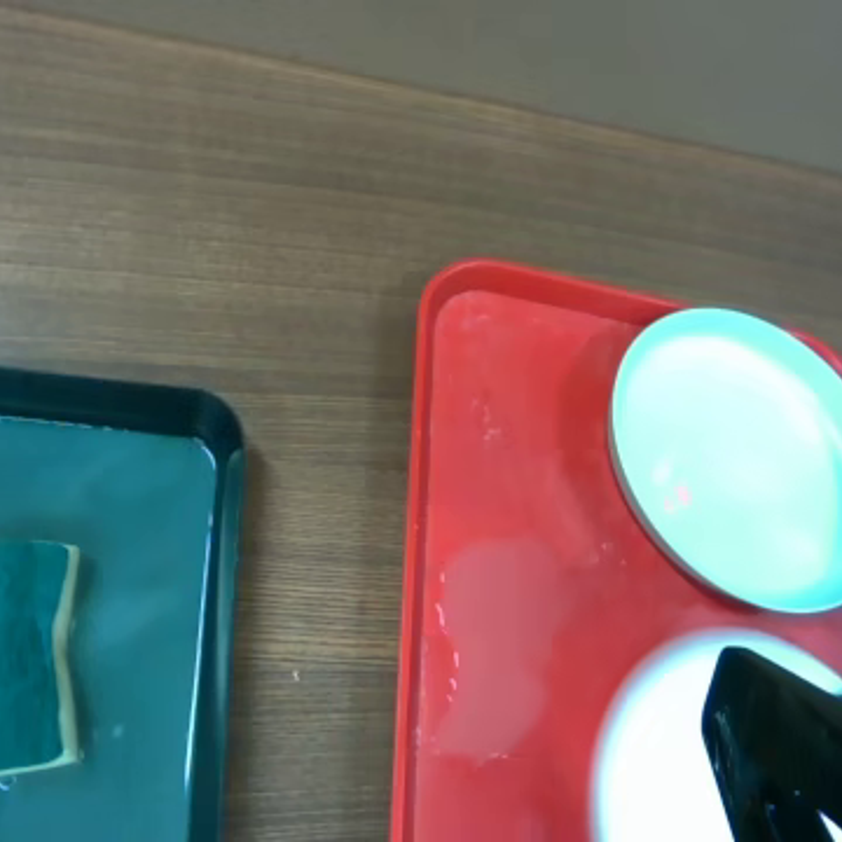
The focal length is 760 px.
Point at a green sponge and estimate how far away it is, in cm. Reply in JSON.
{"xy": [3, 583], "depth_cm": 30.6}
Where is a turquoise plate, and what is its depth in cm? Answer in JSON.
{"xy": [751, 459], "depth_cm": 44.9}
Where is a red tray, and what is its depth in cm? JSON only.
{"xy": [548, 597], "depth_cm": 38.8}
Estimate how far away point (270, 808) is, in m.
0.324
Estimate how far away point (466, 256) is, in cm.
46.5
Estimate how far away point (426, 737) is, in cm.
34.7
